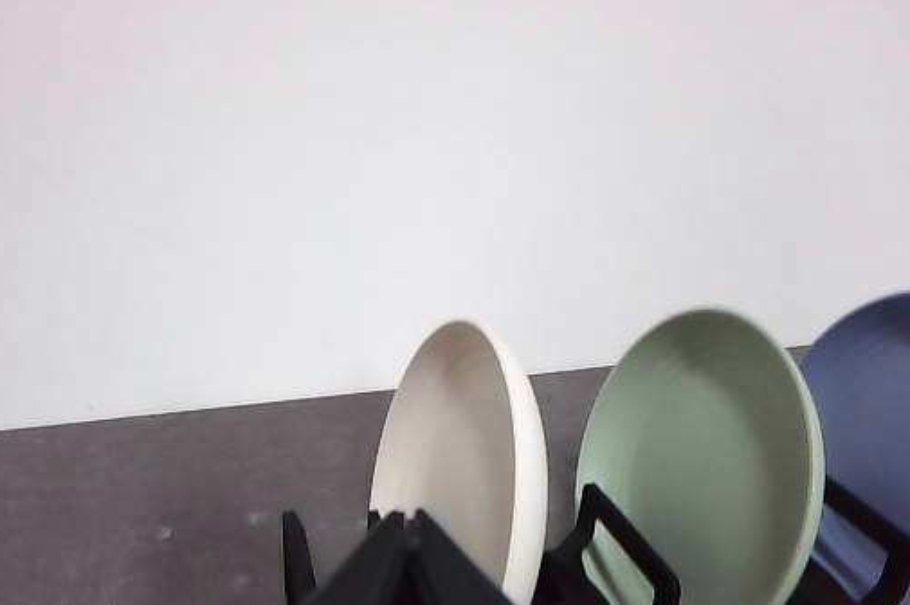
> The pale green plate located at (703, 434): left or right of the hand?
right
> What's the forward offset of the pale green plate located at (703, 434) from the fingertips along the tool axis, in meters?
approximately 0.336m
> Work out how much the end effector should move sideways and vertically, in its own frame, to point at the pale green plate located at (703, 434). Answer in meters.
0.175m to the right / 0.133m down
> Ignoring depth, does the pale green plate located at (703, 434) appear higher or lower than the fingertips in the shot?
higher
